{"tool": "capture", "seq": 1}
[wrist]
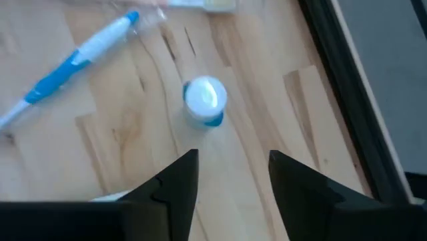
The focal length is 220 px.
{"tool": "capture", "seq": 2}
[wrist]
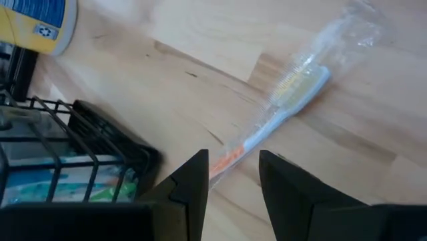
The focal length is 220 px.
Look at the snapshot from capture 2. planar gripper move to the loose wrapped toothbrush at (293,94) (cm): right 4 / up 3
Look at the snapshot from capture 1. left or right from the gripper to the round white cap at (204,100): left
